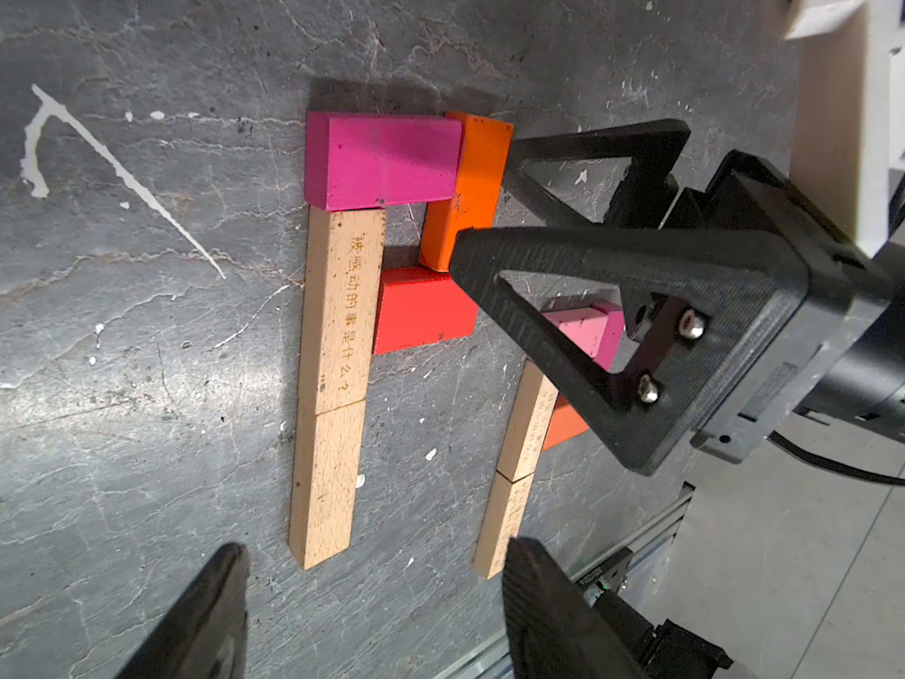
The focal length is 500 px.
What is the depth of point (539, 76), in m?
0.231
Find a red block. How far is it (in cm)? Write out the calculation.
Pixel: (420, 309)
Endpoints: (413, 267), (428, 344)
Size in the image = sqrt((428 - 413)^2 + (344 - 267)^2) = 78 px
True size ≈ 3.3 cm
Distance = focal length * true size / size in the image = 500 * 3.3 / 78 = 21.2 cm
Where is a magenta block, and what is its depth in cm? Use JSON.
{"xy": [381, 160], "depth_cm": 17.2}
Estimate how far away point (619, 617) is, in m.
0.502
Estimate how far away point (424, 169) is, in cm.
18.5
